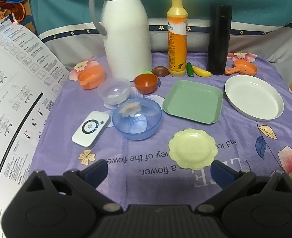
1. Estimate how far from the lens the big white plate at 254,98 is. Report lengths in centimeters. Roughly is fine.
Along the camera's viewing axis, the big white plate at 254,98 is 38 cm out.
2. 30 cm: is the orange toy pan at 242,68 farther than that from the camera?
Yes
3. How far away from the viewer does the scalloped yellow plate at 193,149 sit? Report lengths in centimeters. Roughly is fine.
The scalloped yellow plate at 193,149 lies at roughly 31 cm from the camera.
4. In this picture, how far from the camera is the purple cloth at 290,130? Report lengths in centimeters. Roughly is fine.
The camera depth at the purple cloth at 290,130 is 29 cm.
5. I want to know how far the white gadget at 91,128 is from the camera. Report lengths in centimeters. Roughly is fine.
Seen from the camera, the white gadget at 91,128 lies at a depth of 36 cm.
6. How far is the white jug at 126,30 from where the picture was taken? Report lengths in centimeters. Roughly is fine.
The camera is separated from the white jug at 126,30 by 38 cm.
7. Find the depth of the blue bowl at 137,118. Report lengths in centimeters. Roughly is fine.
In this image, the depth of the blue bowl at 137,118 is roughly 38 cm.
8. What's the camera depth reading for the green square plate at 193,101? Report lengths in centimeters. Roughly is fine.
The green square plate at 193,101 lies at roughly 40 cm from the camera.
